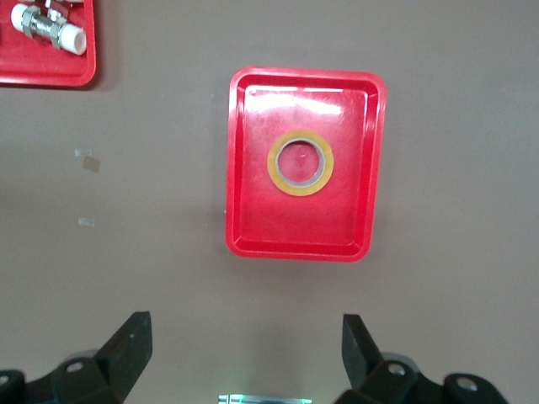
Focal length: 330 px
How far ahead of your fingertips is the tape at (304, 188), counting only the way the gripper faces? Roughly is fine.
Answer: 0.43 metres.
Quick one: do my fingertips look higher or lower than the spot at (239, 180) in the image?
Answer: Lower.
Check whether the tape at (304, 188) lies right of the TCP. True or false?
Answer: True.
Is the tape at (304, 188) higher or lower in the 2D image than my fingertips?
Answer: Higher.
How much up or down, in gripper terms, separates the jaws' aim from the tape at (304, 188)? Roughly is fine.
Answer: Up by 0.04 metres.
